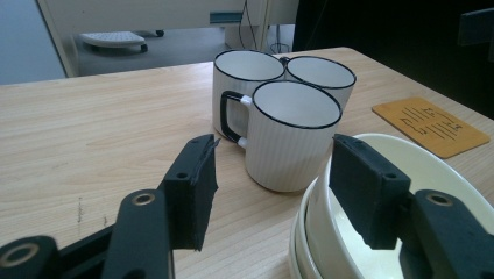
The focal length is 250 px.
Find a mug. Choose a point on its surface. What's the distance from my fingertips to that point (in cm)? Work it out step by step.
Where the fingertips would meet: at (269, 156), depth ~ 11.4 cm
Mug: at (294, 111), depth ~ 29.4 cm
Ahead = object depth - fingertip depth = 29.4 - 11.4 = 18.0 cm
Right of the fingertips ~ 4.4 cm
Down from the fingertips ~ -4.0 cm
Distance = sqrt(ahead**2 + right**2 + down**2) = sqrt(18.0**2 + 4.4**2 + (-4.0)**2) = 19.0 cm
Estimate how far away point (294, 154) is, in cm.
23.6
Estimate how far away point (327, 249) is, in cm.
12.1
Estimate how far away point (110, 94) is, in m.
0.388
